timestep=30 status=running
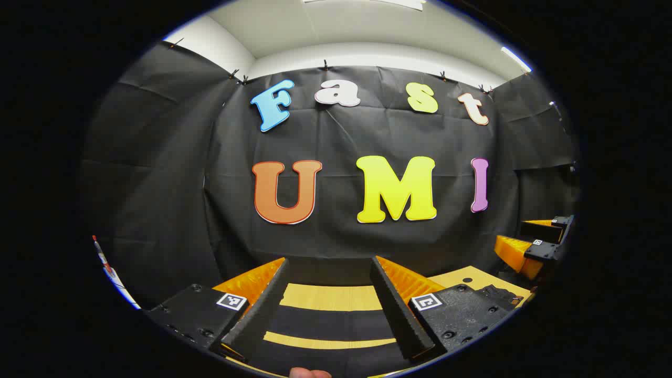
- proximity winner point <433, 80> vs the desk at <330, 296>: The desk at <330, 296>.
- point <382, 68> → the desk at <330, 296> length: 53.6 inches.
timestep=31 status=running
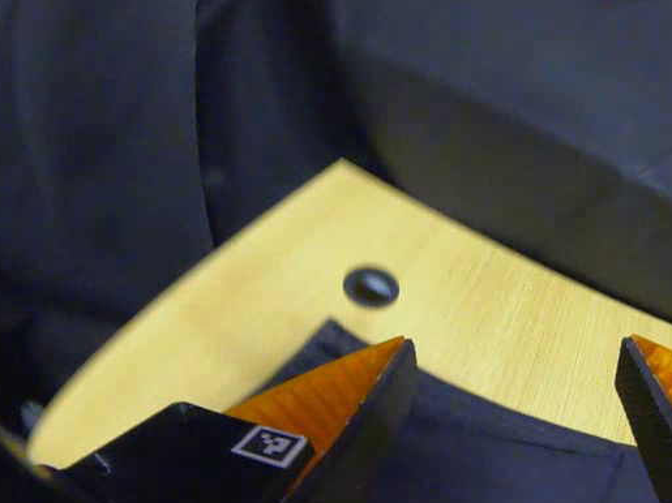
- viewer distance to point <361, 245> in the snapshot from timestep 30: 25.1 inches.
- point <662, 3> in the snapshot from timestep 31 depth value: 7.4 inches.
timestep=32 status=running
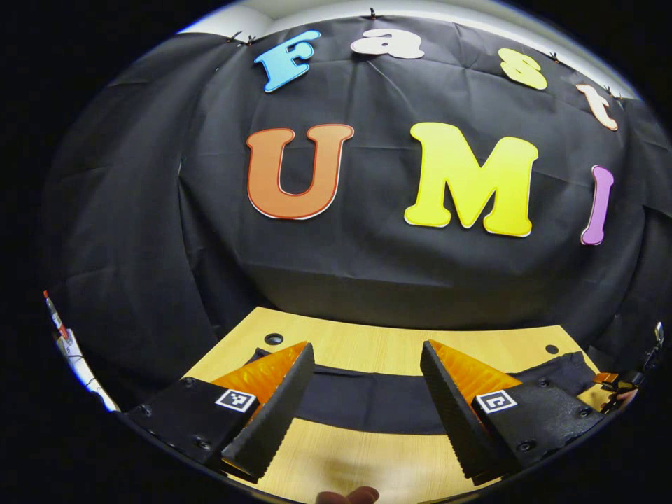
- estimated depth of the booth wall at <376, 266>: 22.1 inches.
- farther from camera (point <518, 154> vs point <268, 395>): Point <518, 154>.
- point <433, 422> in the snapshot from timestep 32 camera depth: 10.5 inches.
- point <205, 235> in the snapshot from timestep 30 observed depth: 23.6 inches.
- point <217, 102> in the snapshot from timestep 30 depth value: 25.6 inches.
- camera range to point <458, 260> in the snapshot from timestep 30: 24.6 inches.
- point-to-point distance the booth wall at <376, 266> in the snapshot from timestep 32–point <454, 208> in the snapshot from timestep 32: 10.1 inches.
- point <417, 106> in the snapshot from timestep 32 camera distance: 16.4 inches.
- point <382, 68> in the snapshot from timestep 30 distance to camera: 28.5 inches.
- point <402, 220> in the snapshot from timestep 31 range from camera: 18.7 inches.
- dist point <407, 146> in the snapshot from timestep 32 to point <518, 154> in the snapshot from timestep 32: 11.4 inches.
